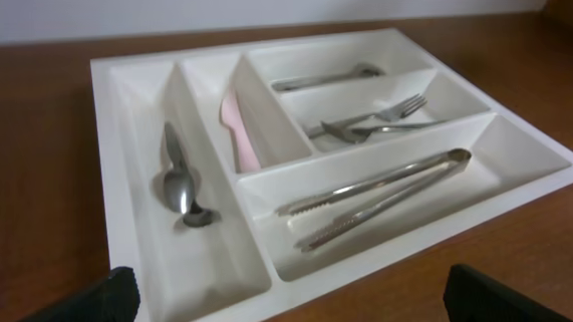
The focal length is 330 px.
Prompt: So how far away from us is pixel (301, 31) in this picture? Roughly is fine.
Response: 24 inches.

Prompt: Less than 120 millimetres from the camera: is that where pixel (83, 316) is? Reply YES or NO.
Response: YES.

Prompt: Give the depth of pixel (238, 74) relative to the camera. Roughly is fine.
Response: 17 inches.

